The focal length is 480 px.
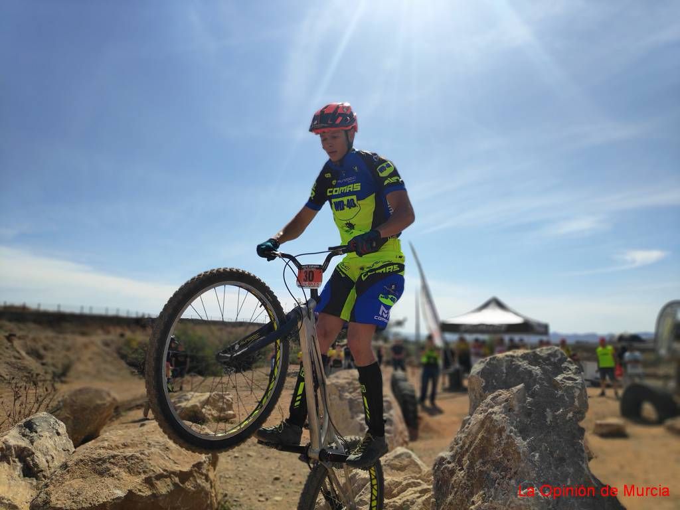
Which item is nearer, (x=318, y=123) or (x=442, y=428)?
(x=318, y=123)

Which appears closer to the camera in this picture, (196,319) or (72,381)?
(196,319)

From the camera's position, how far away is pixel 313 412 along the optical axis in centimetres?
309

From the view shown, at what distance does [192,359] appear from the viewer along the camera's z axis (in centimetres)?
385

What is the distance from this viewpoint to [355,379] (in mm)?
8336

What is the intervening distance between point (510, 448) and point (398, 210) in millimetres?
1829

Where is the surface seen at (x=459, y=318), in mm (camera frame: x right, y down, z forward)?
(5281, 2810, 21250)

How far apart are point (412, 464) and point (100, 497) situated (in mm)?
2812

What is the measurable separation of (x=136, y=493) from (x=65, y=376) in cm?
2631

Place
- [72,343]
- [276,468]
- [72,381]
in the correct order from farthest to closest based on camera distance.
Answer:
[72,343] > [72,381] > [276,468]

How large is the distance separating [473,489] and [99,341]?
36827 mm

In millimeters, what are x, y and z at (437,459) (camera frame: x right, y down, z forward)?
(792, 1663, 3906)

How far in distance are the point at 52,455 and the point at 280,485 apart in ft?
8.41

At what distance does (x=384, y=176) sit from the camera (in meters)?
3.40

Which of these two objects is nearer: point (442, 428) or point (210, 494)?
point (210, 494)

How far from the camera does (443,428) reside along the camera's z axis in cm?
1290

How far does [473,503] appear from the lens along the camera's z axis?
3297 mm

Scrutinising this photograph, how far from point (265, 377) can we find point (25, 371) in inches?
87.0

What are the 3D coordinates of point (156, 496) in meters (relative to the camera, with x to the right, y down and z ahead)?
(-1.35, 1.78, 3.53)

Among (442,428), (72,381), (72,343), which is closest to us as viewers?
(442,428)

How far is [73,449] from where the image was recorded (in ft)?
13.1

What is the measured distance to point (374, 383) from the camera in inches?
131

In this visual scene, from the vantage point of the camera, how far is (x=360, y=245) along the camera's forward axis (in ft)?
9.53
